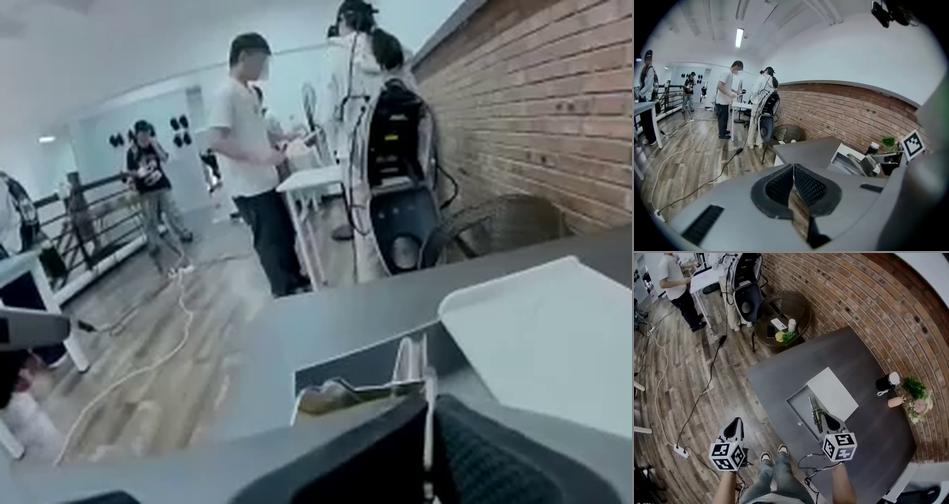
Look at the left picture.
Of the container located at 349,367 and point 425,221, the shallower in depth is the container located at 349,367.
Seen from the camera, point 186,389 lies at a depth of 1.6 m.
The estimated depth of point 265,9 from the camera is 3.8 m.
